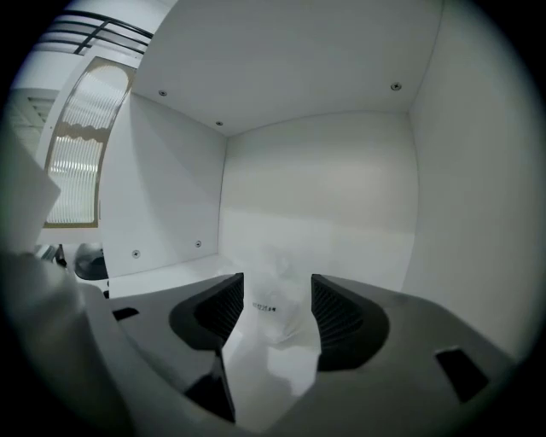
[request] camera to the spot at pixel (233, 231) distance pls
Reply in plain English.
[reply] The spot at pixel (233, 231) is at a depth of 29.0 cm.
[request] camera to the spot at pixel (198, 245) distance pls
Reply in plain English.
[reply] The spot at pixel (198, 245) is at a depth of 26.2 cm.
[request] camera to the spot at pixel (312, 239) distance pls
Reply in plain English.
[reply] The spot at pixel (312, 239) is at a depth of 20.8 cm.
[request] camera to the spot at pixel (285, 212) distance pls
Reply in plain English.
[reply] The spot at pixel (285, 212) is at a depth of 23.2 cm.
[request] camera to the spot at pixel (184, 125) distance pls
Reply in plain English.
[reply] The spot at pixel (184, 125) is at a depth of 19.9 cm.
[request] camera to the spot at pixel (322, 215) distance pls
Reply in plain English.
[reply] The spot at pixel (322, 215) is at a depth of 20.1 cm.
